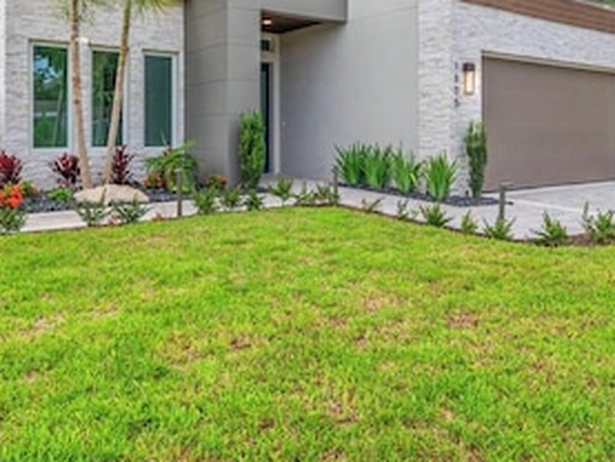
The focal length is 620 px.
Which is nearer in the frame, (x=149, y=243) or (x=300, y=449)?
(x=300, y=449)

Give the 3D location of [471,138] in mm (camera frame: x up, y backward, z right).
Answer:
(1568, -10333, 2694)

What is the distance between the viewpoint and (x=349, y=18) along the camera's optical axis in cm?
1156

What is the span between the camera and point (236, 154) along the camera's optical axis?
34.2 feet

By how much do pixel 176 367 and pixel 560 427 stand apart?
1.89 meters

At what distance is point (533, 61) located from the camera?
11.7 m

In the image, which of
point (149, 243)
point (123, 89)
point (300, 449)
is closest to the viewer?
point (300, 449)

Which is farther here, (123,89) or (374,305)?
(123,89)

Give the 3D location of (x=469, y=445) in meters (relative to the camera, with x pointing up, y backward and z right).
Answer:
(-0.87, -2.78, 0.67)

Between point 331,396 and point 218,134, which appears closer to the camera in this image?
point 331,396

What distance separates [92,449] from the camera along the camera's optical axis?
2608 mm

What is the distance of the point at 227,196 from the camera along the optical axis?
27.4 feet

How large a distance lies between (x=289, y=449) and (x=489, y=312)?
88.9 inches

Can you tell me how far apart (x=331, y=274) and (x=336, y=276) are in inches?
3.1

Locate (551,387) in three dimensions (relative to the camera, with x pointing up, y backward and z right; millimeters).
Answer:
(-760, -3321, 1212)

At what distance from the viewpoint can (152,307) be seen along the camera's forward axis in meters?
4.38

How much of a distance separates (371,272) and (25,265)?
3002mm

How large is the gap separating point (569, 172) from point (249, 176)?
6.69m

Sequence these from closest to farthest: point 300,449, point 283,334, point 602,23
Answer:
point 300,449 < point 283,334 < point 602,23

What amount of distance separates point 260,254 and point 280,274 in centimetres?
71

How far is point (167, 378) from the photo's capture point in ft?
10.8

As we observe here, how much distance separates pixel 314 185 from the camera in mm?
11840

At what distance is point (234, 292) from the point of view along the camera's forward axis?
4761 millimetres
